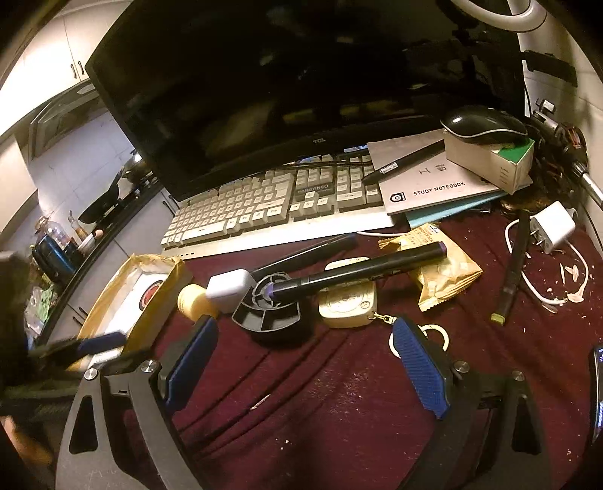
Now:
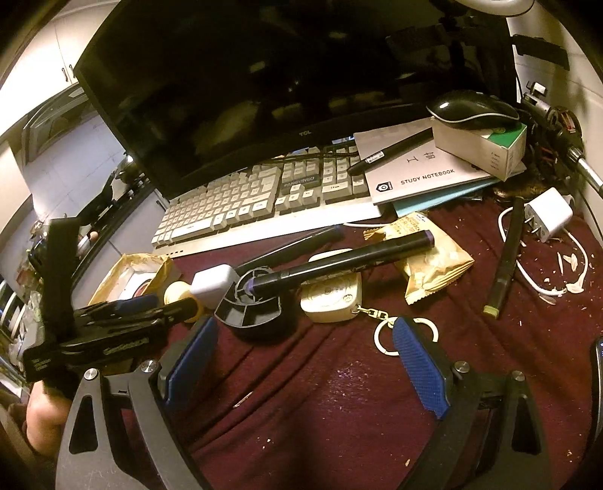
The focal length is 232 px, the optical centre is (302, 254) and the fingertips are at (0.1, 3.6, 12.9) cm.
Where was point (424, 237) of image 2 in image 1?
[437, 248]
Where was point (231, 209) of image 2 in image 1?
[244, 214]
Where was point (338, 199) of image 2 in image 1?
[352, 208]
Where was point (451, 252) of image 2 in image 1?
[461, 263]
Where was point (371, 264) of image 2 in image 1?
[387, 273]
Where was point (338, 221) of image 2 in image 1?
[353, 229]
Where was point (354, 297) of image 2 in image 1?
[371, 304]
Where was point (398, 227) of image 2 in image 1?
[413, 238]
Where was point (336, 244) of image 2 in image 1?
[351, 252]
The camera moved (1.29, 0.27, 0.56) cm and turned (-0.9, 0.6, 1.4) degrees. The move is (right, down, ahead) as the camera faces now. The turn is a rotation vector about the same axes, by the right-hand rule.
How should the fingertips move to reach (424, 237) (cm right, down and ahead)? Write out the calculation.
Same point in image 1: (437, 248)
Lens distortion: too large to triangulate
Depth by eye ~ 14.0 cm
Right of the camera ~ 8.1 cm
Down from the camera ~ -1.2 cm
Offset = (right, down, depth) - fingertips = (8.1, -1.2, 14.0) - (0.1, 3.6, 12.9) = (8.0, -4.8, 1.1) cm
Is that point where the fingertips would close? no
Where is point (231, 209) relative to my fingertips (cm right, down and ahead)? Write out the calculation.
Same point in image 1: (244, 214)
Lens distortion: small
With the camera's turn undone = (244, 214) rotated by (0.9, -0.6, -1.4) degrees = (240, 212)
Shift in x = 240 - 231 = 9 px, too small to triangulate
Depth by eye ~ 31.0 cm
Right of the camera ~ -10.0 cm
Down from the camera ~ -6.3 cm
Offset = (right, down, depth) - fingertips = (-10.0, -6.3, 31.0) - (0.1, 3.6, 12.9) = (-10.1, -9.9, 18.1) cm
Is that point where the fingertips would close? no
